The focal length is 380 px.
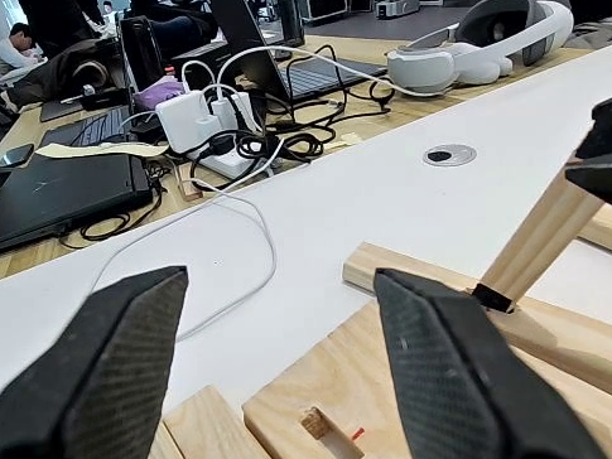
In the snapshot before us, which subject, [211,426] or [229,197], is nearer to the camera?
[211,426]

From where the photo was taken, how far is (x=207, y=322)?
30.6 cm

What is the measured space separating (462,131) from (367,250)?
296 millimetres

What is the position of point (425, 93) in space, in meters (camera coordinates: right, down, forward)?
(0.198, -0.224, 0.680)

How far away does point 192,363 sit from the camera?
0.272 m

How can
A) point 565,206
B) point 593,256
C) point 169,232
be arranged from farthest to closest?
1. point 169,232
2. point 593,256
3. point 565,206

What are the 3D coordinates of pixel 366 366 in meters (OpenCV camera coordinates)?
(0.036, 0.080, 0.220)

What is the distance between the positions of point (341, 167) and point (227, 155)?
0.170 metres

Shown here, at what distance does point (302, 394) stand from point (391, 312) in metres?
0.143

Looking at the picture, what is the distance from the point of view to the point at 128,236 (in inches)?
17.86

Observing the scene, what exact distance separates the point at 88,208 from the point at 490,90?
0.633m

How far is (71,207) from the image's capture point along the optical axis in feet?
1.698

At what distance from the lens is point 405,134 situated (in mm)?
555

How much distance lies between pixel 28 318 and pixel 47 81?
4.662 feet

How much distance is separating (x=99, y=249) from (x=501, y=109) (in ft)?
1.837

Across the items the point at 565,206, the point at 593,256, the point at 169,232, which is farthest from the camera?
the point at 169,232

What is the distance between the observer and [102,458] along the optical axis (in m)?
0.056

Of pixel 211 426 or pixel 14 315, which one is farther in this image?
pixel 14 315

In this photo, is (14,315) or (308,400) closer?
(308,400)

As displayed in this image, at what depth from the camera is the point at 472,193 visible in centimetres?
40.5

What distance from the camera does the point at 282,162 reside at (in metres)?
0.558

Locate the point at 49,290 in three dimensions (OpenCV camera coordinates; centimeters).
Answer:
(-27.0, 6.4, 38.4)

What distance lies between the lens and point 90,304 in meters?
0.071
